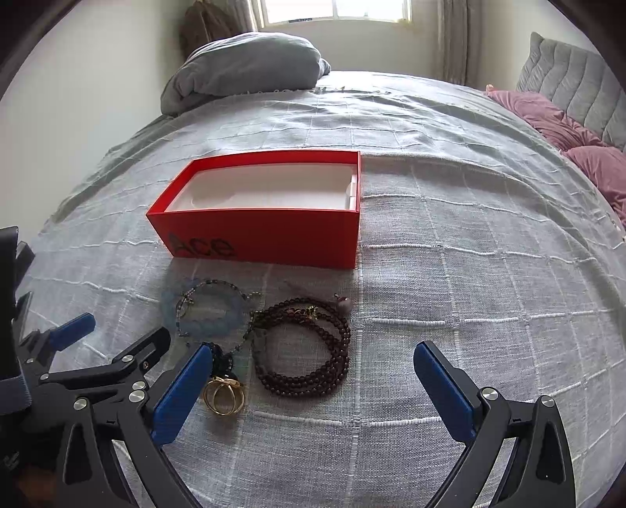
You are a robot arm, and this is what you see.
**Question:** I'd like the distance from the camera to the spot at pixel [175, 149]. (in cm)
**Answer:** 40 cm

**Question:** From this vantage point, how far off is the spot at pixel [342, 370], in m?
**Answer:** 0.14 m

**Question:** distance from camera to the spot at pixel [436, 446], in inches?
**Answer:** 4 in

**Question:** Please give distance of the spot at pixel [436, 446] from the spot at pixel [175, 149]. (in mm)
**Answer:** 597 mm

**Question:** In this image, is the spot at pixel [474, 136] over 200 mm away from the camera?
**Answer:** yep

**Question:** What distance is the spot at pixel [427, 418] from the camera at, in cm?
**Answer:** 12 cm

